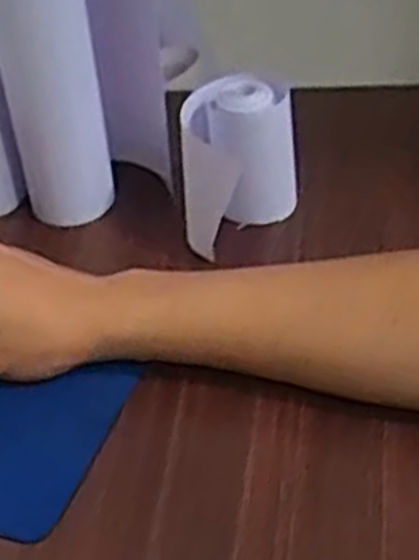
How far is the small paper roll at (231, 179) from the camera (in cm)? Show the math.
Edges: (202, 85), (213, 261)
Real span ≈ 11.3 cm
Apparent span = √((213 − 202)² + (261 − 85)²) = 176 px
Focal length ≈ 910 px
Distance from the camera = focal length × real span ÷ apparent span = 910 × 11.3 ÷ 176 = 58.4 cm
